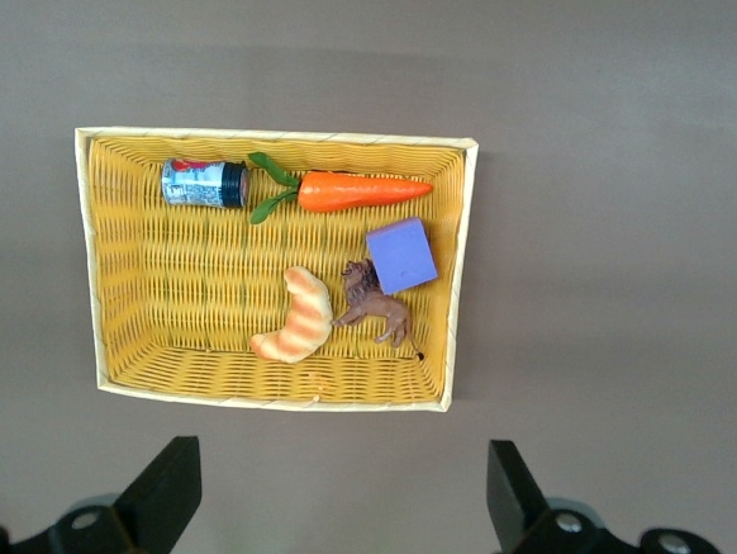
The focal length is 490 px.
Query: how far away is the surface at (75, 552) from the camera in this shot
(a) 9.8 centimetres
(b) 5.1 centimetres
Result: a
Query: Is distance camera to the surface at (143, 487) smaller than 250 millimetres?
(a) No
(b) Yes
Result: b
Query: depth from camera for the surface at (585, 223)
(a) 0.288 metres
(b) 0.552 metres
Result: b
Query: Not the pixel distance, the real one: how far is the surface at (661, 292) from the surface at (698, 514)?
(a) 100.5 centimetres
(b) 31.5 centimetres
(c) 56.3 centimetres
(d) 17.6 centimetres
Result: b
